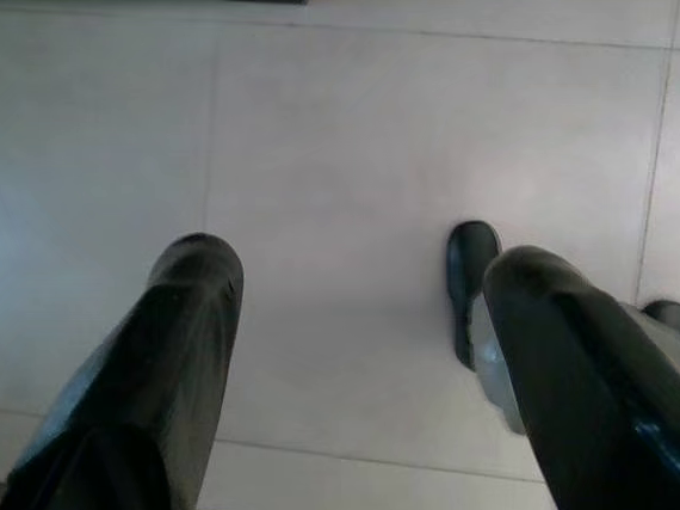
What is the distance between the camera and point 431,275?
632 millimetres

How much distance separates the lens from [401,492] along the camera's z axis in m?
0.671

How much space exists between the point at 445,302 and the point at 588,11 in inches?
15.73

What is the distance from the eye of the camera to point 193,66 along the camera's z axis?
63.2 centimetres

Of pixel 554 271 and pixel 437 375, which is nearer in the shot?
pixel 554 271

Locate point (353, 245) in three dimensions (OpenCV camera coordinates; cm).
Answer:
(1.8, -1.3, 63.4)

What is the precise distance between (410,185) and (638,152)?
284 millimetres

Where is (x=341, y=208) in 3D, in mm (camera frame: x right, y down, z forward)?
(2, -60, 630)

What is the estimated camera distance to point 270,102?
0.624 metres

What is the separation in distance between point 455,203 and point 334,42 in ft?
0.833

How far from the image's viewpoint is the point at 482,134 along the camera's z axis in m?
0.606

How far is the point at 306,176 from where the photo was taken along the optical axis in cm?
62.9

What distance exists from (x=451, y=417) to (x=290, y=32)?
0.542 metres

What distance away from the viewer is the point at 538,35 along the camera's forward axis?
593 millimetres

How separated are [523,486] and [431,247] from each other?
1.147 ft

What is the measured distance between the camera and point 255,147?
0.635 m

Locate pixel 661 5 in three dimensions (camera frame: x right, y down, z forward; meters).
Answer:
(0.390, -0.303, 0.586)

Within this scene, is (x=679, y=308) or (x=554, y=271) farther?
(x=679, y=308)

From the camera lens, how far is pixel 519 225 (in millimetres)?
616

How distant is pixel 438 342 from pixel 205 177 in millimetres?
378

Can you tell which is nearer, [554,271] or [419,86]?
[554,271]
